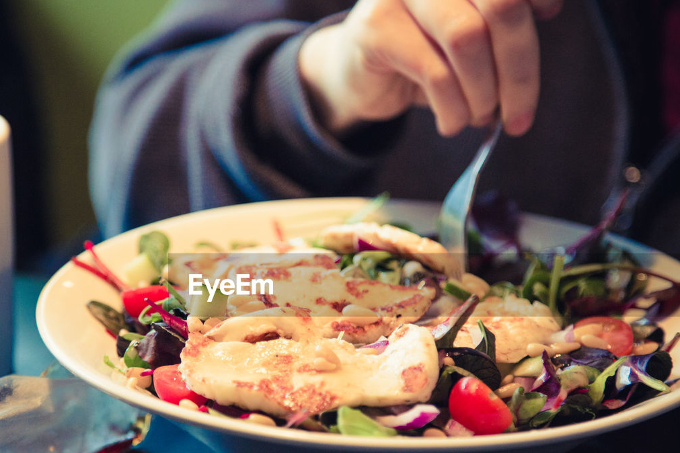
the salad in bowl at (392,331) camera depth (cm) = 36.6
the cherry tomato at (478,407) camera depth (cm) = 32.1
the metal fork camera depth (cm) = 45.5
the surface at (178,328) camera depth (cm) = 36.4
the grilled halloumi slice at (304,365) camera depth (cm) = 32.7
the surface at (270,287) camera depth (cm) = 37.3
